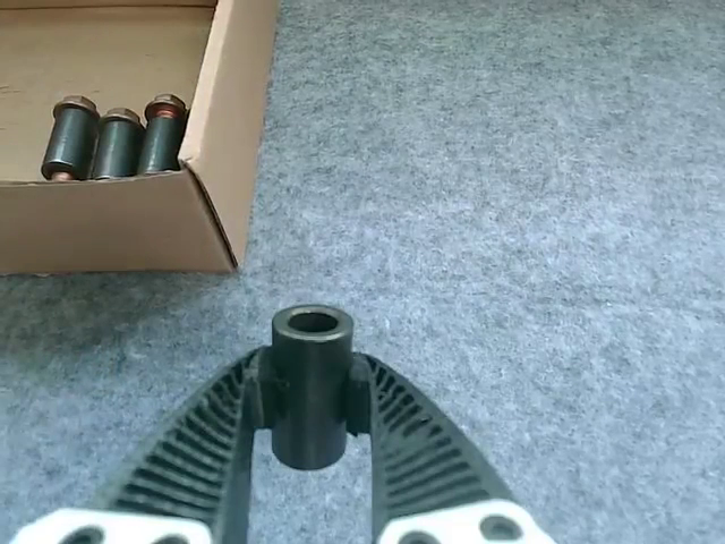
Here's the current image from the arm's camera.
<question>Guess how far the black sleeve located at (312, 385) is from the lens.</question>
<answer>~4.5 inches</answer>
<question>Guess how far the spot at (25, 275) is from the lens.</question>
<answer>~8.4 inches</answer>
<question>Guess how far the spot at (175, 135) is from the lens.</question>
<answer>~8.3 inches</answer>
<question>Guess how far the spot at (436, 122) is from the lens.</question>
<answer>~9.8 inches</answer>
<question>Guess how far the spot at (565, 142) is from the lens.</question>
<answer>~9.5 inches</answer>
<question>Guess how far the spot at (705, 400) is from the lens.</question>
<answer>~7.0 inches</answer>
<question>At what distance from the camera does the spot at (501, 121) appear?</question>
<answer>~9.8 inches</answer>
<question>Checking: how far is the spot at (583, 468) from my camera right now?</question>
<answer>~6.6 inches</answer>
